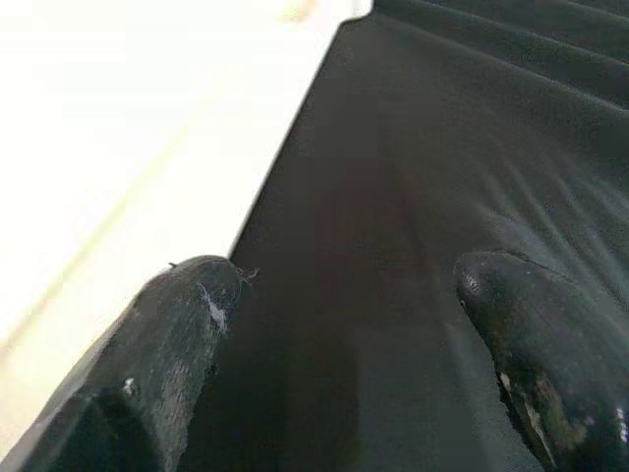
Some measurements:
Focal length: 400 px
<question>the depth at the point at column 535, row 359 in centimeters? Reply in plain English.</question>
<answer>That's 6.6cm.</answer>
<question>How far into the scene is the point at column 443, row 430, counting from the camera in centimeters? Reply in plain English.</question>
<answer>Roughly 13.2cm.</answer>
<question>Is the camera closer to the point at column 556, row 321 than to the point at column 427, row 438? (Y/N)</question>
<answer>Y.</answer>
